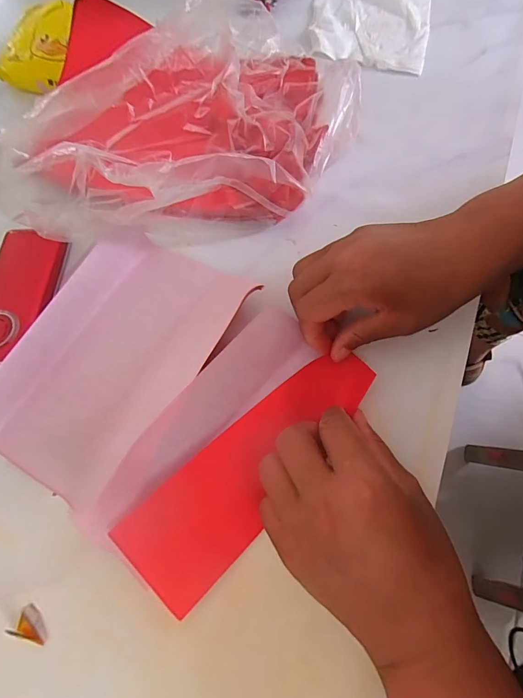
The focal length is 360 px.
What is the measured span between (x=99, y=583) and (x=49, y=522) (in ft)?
0.183

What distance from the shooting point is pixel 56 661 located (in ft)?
0.731

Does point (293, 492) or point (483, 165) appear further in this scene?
point (483, 165)

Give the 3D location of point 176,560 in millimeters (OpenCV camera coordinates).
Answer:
(-49, 122, 216)

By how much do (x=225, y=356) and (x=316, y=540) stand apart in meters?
0.122

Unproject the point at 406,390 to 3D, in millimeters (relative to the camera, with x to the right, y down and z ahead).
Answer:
(109, 31, 263)

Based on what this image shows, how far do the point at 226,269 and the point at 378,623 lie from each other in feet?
0.824

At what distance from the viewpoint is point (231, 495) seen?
0.234 m

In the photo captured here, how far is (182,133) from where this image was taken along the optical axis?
0.295 meters

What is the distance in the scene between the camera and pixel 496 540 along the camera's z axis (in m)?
0.601

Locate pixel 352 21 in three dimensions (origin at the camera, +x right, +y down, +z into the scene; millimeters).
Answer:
(102, -364, 383)

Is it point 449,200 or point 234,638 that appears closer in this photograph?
point 234,638

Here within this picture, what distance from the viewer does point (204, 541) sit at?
222 millimetres

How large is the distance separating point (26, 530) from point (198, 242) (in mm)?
246

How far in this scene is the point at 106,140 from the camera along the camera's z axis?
28.2 cm

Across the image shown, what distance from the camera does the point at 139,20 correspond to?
34.8cm

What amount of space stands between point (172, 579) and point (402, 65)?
0.492 meters

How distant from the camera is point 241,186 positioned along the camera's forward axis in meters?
0.279

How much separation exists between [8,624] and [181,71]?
396 millimetres

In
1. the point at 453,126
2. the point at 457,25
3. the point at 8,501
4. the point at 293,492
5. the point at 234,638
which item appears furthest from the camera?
the point at 457,25

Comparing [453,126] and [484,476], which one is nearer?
[453,126]

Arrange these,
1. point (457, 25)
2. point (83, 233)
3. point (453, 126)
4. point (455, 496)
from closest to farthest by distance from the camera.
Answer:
1. point (83, 233)
2. point (453, 126)
3. point (457, 25)
4. point (455, 496)

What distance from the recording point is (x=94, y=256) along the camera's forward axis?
279mm
